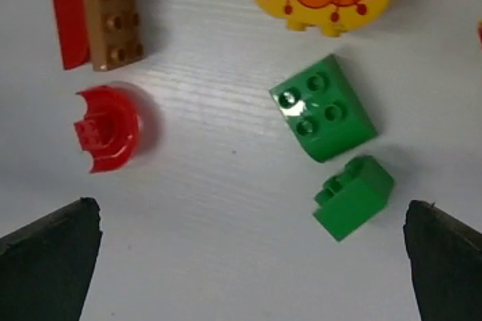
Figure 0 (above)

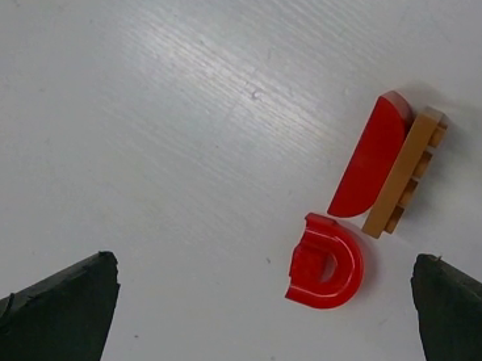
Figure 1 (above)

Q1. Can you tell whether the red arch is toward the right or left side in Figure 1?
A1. right

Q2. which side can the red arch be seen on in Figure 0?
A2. left

